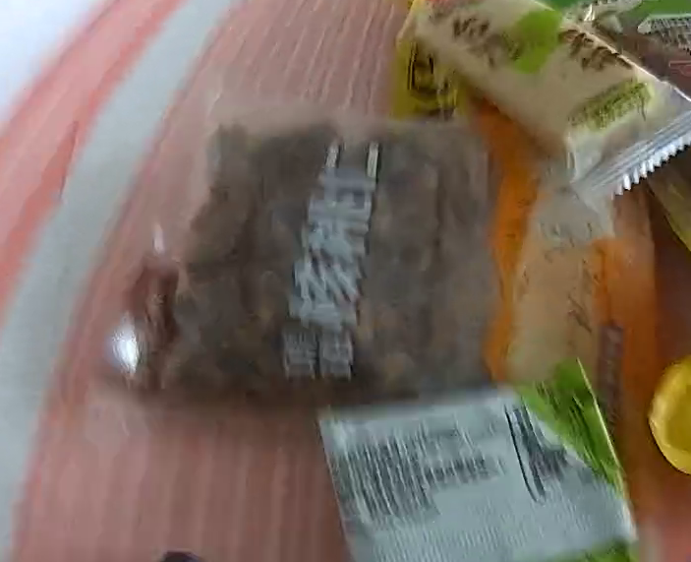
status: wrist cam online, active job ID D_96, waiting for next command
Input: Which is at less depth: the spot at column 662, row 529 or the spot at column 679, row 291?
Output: the spot at column 662, row 529
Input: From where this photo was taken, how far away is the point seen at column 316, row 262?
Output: 141 mm
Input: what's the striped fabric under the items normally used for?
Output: Covering a surface, like a bed or table.
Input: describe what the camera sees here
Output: A blurry close-up of several packaged items, including a clear packet of something dark brown with white lettering, lying on a pink, red and pale striped fabric.
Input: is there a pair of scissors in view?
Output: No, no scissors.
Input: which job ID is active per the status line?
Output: D_96
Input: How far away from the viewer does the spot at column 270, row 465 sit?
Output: 134 mm
